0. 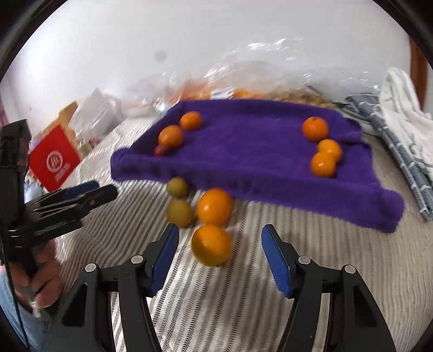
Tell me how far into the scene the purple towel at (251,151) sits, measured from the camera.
The depth is 0.224 meters.
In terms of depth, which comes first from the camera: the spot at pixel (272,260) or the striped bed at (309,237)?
That would be the spot at pixel (272,260).
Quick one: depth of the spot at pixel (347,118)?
0.228 meters, roughly.
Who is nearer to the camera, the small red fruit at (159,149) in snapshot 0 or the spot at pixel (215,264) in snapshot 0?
The spot at pixel (215,264) in snapshot 0.
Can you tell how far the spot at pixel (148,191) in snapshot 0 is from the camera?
Maybe 0.206 meters.
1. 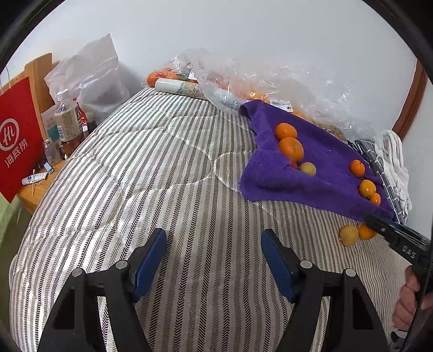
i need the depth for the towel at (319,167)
Maybe 0.244 meters.
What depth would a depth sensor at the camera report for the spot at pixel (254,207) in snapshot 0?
It's about 0.169 meters away.
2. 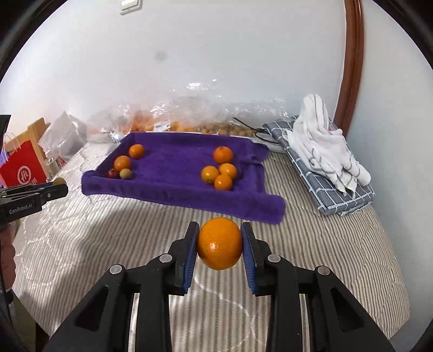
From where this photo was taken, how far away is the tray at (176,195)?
It's about 0.264 meters away.
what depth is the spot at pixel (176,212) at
0.267 meters, roughly.
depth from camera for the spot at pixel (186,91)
0.460 meters from the camera.
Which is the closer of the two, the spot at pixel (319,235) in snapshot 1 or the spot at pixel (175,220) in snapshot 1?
The spot at pixel (175,220) in snapshot 1 sits closer.
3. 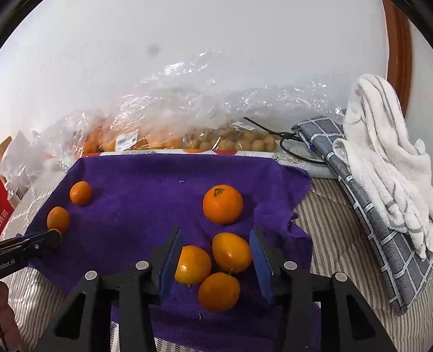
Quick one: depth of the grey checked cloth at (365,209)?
I'd estimate 0.140 meters.
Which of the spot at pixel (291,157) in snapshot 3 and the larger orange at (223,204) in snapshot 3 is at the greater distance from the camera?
I think the spot at pixel (291,157) in snapshot 3.
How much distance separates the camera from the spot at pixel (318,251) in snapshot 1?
Roughly 0.143 meters.
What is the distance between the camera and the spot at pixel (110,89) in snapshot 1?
About 0.305 meters.
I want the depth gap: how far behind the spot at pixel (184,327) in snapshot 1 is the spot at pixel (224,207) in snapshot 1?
The spot at pixel (224,207) in snapshot 1 sits 0.074 meters further back.
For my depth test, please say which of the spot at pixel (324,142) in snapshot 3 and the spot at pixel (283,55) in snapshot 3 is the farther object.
That would be the spot at pixel (283,55) in snapshot 3.
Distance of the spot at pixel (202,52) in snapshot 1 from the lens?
About 0.274 meters from the camera.
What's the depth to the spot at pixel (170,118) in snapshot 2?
Estimated at 0.472 meters.
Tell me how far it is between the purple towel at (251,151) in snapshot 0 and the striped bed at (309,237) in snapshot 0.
Estimated: 0.136 meters.
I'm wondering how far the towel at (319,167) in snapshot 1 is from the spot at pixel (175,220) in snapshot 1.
About 0.247 meters.
